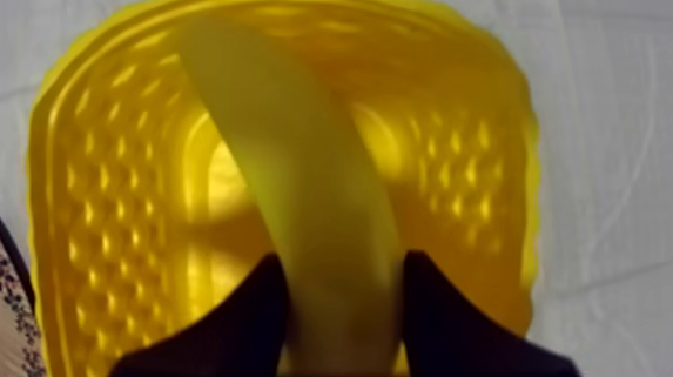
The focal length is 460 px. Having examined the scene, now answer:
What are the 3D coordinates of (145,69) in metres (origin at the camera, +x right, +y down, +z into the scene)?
(-0.081, -0.050, 0.177)

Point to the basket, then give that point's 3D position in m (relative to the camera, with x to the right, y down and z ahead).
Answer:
(107, 196), at (-0.102, 0.004, 0.185)

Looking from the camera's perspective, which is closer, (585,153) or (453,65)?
(453,65)

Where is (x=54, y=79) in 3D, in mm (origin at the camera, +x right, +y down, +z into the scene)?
(-100, -38, 135)

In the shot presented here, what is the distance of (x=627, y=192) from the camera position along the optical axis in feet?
0.831

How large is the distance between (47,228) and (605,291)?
307mm

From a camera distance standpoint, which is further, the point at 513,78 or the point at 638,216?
the point at 638,216

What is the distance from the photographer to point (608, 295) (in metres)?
0.255

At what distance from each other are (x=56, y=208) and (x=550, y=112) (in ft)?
0.855

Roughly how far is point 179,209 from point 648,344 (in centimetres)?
32.5

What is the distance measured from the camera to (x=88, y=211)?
0.564 feet

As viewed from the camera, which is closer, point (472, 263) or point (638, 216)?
point (472, 263)

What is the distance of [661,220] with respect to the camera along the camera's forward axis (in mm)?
255

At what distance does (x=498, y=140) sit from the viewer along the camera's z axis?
0.164m

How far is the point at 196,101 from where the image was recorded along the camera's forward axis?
0.748 ft

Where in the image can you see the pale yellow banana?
(294,208)

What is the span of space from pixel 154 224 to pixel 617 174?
27.6 cm

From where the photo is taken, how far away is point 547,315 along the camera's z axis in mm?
254

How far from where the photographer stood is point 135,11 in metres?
0.139
